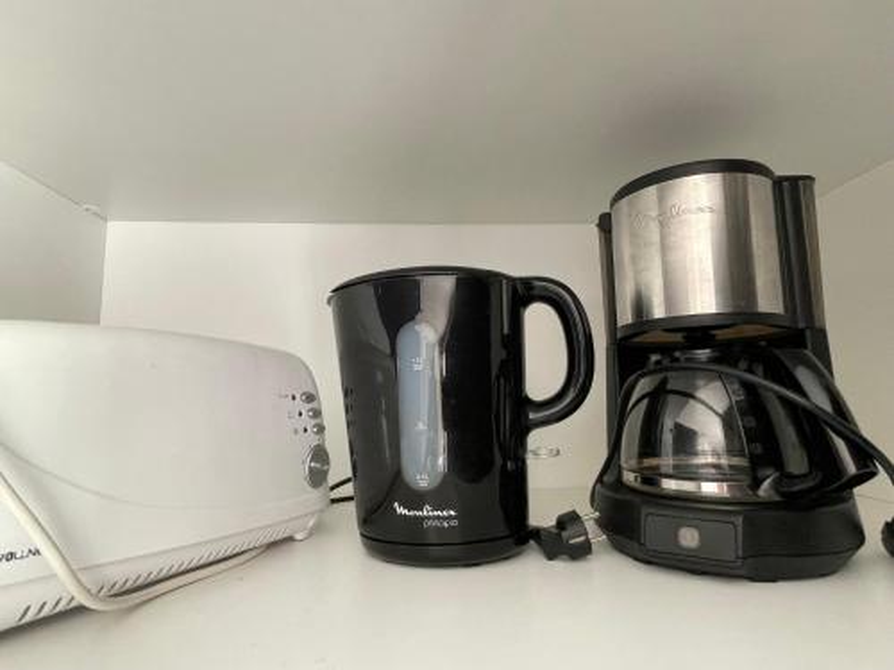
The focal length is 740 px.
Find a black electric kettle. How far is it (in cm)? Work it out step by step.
Pixel: (447, 406)
Edge pixels: (433, 563), (458, 270)
Apparent span = √((458 - 433)² + (563 - 270)²) = 294 px
Physical span ≈ 23.6 cm
Depth = focal length × physical span / apparent span = 740 × 23.6 / 294 = 59.4 cm
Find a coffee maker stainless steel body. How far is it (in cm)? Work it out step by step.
Pixel: (696, 415)
Edge pixels: (700, 161), (746, 576)
Apparent span = √((746 - 700)² + (576 - 161)²) = 418 px
Physical span ≈ 32.9 cm
Depth = focal length × physical span / apparent span = 740 × 32.9 / 418 = 58.2 cm
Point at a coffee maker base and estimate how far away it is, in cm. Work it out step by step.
Pixel: (733, 535)
Edge pixels: (601, 524), (862, 542)
Apparent span = √((862 - 601)² + (542 - 524)²) = 262 px
Physical span ≈ 18.7 cm
Depth = focal length × physical span / apparent span = 740 × 18.7 / 262 = 52.8 cm
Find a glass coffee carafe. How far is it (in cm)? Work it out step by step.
Pixel: (725, 433)
Edge pixels: (626, 417), (859, 469)
Apparent span = √((859 - 626)² + (469 - 417)²) = 239 px
Physical span ≈ 18.8 cm
Depth = focal length × physical span / apparent span = 740 × 18.8 / 239 = 58.2 cm
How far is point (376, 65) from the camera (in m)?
0.636
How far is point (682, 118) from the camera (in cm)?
73.4
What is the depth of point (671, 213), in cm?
59.1
